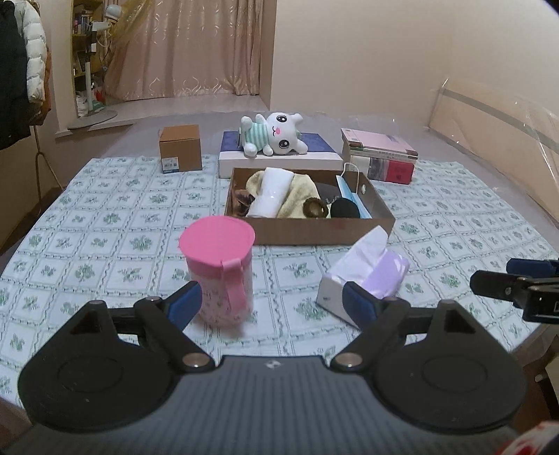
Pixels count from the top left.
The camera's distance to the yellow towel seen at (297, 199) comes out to 52.9 cm.
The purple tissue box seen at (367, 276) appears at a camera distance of 34.3 cm.
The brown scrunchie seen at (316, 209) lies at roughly 53.3 cm from the camera.
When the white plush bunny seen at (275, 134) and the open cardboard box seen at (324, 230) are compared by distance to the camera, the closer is the open cardboard box.
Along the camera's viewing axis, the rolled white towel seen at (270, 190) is 49.2 cm out.
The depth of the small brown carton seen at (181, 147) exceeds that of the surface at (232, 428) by 65.5 cm.
